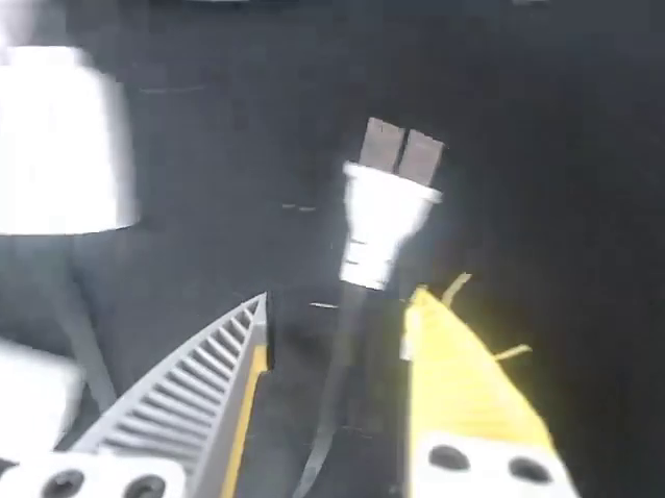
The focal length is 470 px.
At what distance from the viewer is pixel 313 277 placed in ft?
0.56

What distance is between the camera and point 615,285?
0.17 meters

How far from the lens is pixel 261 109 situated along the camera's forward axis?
0.16m

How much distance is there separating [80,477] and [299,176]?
11.5cm

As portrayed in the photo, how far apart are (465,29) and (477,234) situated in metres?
0.07

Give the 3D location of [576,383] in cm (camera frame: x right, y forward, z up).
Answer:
(8.6, 17.0, -4.7)

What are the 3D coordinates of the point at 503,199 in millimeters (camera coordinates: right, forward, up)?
(58, 163, 17)

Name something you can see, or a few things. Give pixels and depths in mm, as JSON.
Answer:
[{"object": "white block", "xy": [65, 140], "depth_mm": 147}, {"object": "white two-prong plug", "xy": [387, 217], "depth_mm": 154}]

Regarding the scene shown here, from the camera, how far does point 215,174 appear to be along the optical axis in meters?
0.17

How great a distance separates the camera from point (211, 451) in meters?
0.08

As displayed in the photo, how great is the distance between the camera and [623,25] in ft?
0.51

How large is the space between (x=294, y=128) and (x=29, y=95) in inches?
3.31

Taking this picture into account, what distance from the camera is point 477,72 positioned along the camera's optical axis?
158 millimetres

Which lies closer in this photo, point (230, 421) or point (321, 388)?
point (230, 421)

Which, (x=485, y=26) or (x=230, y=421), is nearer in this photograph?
(x=230, y=421)

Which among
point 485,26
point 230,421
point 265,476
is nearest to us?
point 230,421

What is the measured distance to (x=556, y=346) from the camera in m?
0.17

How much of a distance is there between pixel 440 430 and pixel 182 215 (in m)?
0.12
